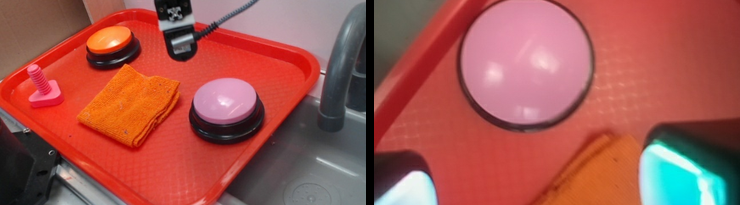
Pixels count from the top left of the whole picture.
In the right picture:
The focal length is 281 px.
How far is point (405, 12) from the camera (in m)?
0.234
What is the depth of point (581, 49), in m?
0.152
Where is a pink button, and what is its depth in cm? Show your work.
Location: (526, 62)
Endpoints: (473, 22), (577, 105)
Size in pixels = √((577 − 473)² + (105 − 22)²) = 133 px
Actual size ≈ 7.2 cm
Distance from the camera = focal length × actual size / size in pixels = 281 × 7.2 / 133 = 15.2 cm
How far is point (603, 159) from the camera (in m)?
0.168
